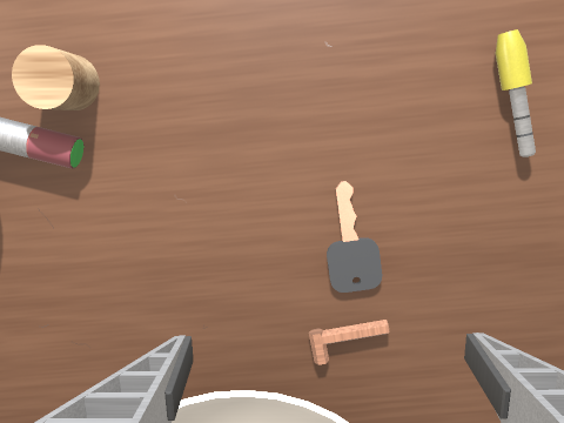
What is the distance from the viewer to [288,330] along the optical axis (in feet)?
0.796

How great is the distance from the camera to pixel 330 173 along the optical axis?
0.229 metres

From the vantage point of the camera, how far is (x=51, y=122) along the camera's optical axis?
227 millimetres

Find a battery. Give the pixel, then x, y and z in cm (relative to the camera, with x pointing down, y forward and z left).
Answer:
[20, 139], at (-3.1, 21.4, 11.2)

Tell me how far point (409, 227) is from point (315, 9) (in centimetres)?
10.5

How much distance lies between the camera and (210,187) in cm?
23.1

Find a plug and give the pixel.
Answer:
(515, 81)

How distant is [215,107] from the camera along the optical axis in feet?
0.737

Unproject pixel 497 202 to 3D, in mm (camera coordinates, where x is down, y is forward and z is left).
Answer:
(-4, 230, -98)

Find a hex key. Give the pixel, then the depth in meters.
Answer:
(343,335), 0.236 meters

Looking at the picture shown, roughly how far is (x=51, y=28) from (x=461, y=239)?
20.6cm

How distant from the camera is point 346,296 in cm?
23.9

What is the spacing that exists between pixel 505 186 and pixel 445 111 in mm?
44

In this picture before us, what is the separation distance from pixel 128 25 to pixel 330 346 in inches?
6.84

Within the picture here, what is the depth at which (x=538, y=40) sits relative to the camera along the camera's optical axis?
0.715ft

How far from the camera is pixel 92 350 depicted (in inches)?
9.68

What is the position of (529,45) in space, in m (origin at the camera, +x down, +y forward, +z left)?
(-0.072, 0.218, -0.106)

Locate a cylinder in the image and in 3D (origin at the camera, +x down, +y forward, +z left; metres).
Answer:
[54, 79], at (-0.052, 0.196, 0.089)
